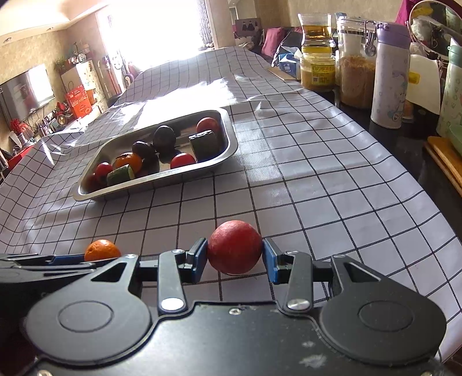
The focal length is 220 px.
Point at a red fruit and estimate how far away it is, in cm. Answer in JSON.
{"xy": [234, 247], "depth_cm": 12.0}
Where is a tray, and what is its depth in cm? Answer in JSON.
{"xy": [227, 154], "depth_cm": 24.8}
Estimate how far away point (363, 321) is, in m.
0.04
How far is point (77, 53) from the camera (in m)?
2.66
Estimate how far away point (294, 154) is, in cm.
28.0
